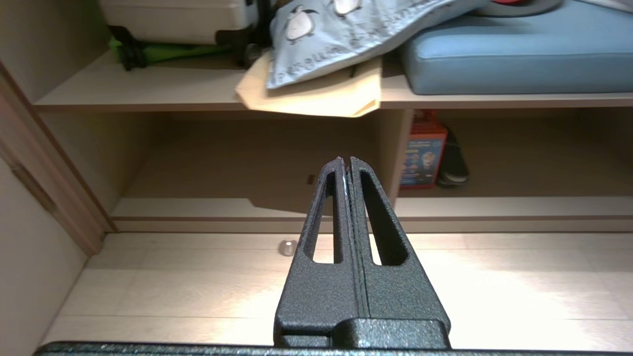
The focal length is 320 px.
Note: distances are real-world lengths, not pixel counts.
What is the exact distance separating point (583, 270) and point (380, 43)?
0.782 meters

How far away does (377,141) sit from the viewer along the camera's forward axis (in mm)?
1035

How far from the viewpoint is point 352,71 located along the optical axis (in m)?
0.717

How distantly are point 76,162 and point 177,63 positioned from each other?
0.350 metres

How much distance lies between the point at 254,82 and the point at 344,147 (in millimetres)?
493

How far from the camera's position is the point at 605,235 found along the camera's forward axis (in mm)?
905

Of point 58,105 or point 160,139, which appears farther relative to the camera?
point 160,139

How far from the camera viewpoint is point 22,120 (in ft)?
2.238

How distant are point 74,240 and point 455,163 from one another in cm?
106.8

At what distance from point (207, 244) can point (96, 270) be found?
11.67 inches

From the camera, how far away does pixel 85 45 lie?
0.826 meters

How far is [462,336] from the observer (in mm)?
720

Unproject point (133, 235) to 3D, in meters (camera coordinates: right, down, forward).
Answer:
(-0.545, 0.159, 0.952)

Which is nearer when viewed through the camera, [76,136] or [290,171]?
[76,136]

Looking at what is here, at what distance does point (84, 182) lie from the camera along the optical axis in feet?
2.682

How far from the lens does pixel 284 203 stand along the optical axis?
3.057 ft

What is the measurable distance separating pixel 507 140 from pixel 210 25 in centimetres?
100.4

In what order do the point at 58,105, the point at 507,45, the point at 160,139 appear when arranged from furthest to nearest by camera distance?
the point at 160,139
the point at 58,105
the point at 507,45

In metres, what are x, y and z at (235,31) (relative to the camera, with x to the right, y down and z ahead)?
(-0.179, -0.327, 0.703)

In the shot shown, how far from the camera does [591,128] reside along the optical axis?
113.4 centimetres

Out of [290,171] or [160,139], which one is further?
[160,139]

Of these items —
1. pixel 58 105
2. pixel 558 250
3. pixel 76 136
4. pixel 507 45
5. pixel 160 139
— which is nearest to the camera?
pixel 507 45

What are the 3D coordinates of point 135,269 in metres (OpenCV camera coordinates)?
(-0.491, 0.237, 0.869)
